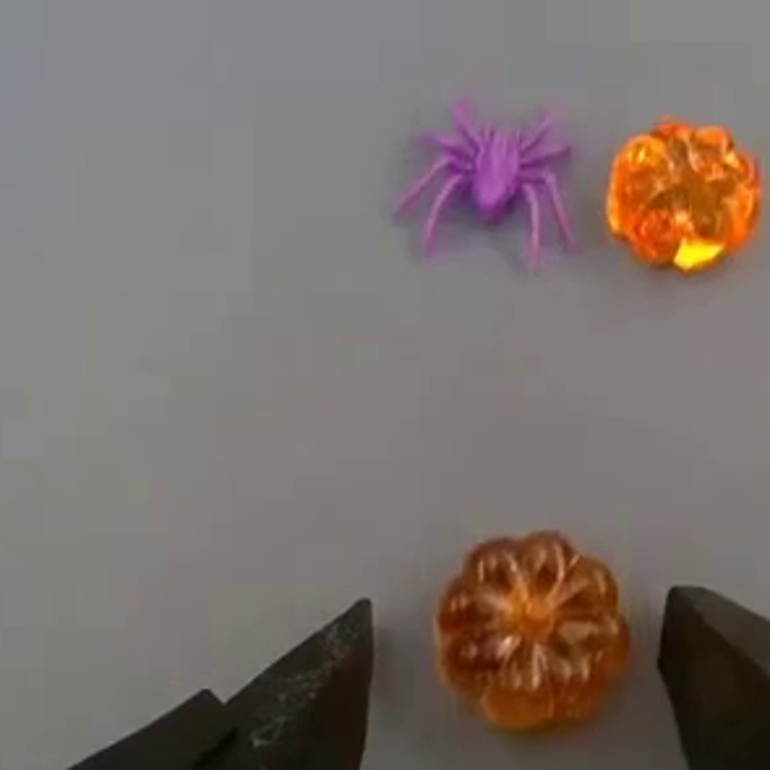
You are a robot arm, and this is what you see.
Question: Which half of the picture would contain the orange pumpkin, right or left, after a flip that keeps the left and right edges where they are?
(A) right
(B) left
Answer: A

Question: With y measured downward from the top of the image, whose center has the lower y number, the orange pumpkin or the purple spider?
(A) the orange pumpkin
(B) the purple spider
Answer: B

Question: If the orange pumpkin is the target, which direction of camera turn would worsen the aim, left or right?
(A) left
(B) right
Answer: A

